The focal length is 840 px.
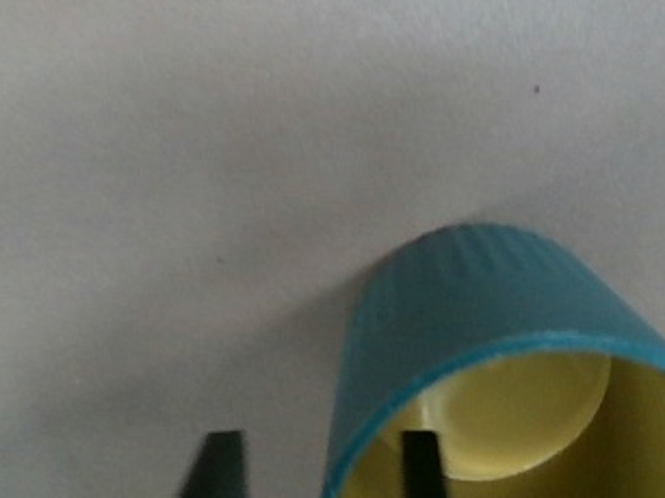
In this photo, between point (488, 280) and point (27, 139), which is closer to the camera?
point (488, 280)

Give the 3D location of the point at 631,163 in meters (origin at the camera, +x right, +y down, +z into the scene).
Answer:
(0.079, -0.023, 0.216)

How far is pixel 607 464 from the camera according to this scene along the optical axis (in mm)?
210

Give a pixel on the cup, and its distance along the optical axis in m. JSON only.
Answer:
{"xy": [512, 310], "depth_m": 0.152}

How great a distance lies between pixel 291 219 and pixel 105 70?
62 mm

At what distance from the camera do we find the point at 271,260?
22.9 cm

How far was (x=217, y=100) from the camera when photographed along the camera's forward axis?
0.219 metres

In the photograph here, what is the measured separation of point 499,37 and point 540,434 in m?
0.108

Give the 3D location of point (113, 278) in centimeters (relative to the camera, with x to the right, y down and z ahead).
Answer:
(-5.9, 0.8, 23.2)

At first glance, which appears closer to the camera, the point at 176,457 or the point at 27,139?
the point at 27,139

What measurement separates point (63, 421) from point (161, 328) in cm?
4.0

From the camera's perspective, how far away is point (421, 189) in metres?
0.221

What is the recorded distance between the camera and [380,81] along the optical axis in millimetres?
215

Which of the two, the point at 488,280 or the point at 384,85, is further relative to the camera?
the point at 384,85

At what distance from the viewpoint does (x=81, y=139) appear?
22.3 centimetres

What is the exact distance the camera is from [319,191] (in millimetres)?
223

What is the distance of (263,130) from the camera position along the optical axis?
22.0 centimetres

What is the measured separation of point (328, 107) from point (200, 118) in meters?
0.034
